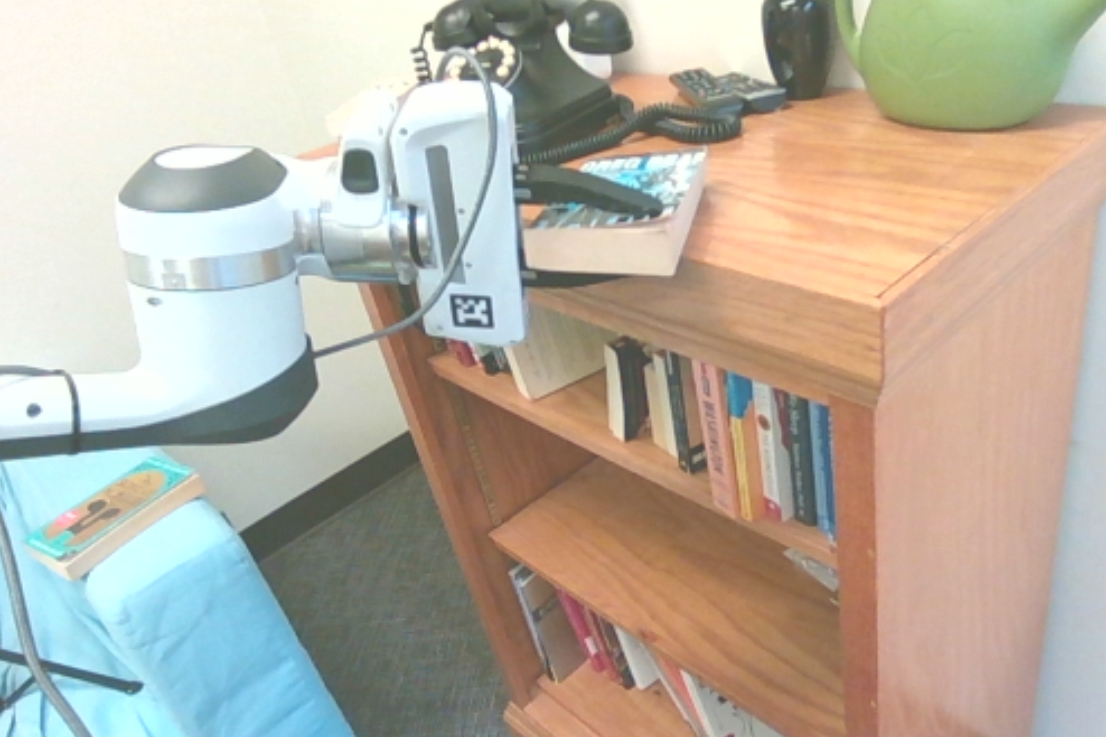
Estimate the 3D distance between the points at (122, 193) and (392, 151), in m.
0.153
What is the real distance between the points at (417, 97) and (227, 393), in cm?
21.7
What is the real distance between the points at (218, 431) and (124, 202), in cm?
14.1
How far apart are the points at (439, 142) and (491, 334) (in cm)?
16.2
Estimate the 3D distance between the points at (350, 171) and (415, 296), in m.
0.130
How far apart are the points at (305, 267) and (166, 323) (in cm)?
11.3
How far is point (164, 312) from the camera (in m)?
0.513
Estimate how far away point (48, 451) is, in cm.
49.9
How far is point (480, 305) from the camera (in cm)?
65.5
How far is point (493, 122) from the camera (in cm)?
55.0
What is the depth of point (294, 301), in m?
0.554
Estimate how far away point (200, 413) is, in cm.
53.4
